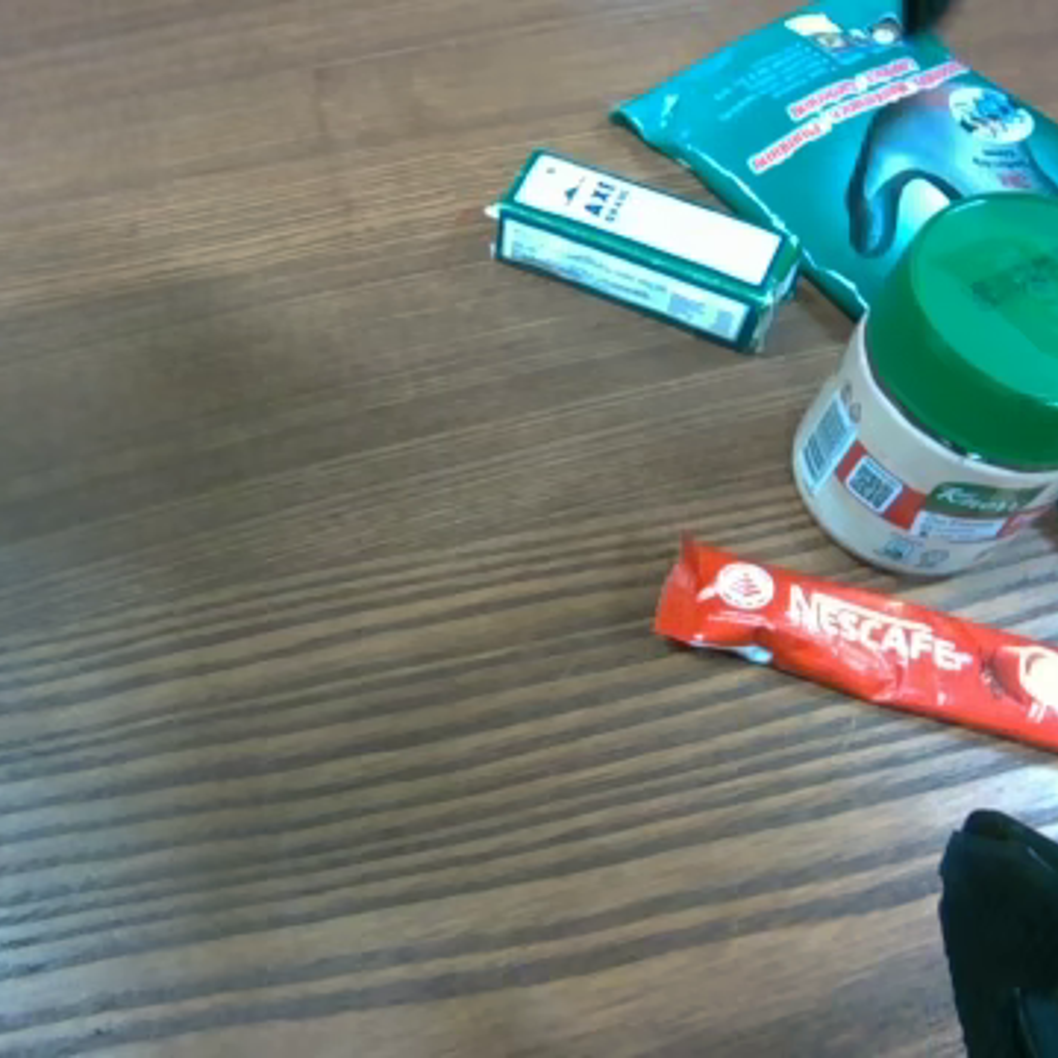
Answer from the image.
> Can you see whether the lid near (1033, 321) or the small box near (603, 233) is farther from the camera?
The small box.
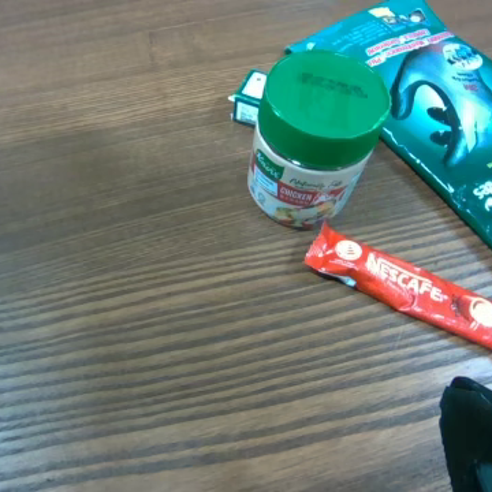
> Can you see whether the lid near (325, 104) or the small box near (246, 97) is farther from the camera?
The small box.
